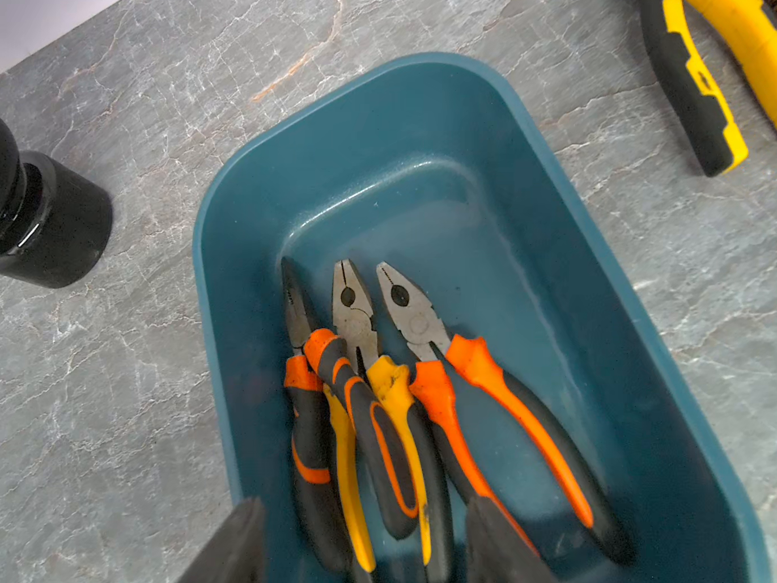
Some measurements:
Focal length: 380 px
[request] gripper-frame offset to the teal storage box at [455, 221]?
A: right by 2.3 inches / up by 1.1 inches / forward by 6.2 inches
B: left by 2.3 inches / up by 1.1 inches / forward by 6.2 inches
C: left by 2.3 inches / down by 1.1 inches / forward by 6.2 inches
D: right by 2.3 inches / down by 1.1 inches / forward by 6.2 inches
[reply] A
